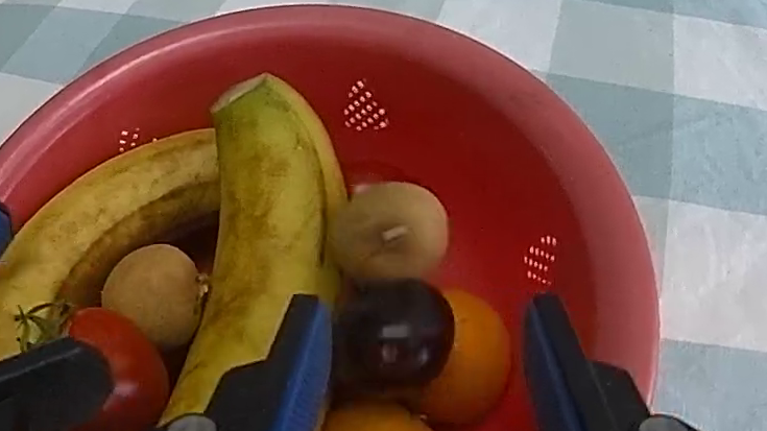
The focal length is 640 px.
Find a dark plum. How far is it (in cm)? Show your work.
Pixel: (396, 335)
Opposite edges: (392, 280), (396, 389)
Size in the image = √((396 - 392)² + (389 - 280)²) = 109 px
Physical size ≈ 2.4 cm
Depth = focal length · physical size / size in the image = 640 · 2.4 / 109 = 14.1 cm
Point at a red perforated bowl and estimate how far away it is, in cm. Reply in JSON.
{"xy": [557, 147], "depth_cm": 15.9}
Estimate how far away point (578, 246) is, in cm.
14.7
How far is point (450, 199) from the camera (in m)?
0.194
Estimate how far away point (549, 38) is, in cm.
26.6
